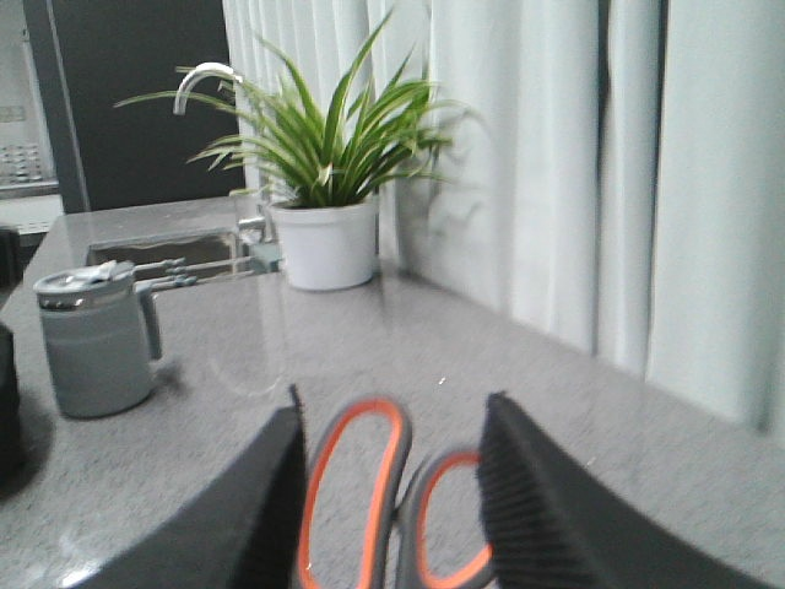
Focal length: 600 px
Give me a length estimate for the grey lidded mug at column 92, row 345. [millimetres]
148 millimetres.
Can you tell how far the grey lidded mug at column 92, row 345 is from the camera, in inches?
22.0 inches.
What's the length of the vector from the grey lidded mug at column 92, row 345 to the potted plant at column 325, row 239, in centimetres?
42.3 centimetres.
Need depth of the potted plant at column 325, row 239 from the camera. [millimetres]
927 millimetres.
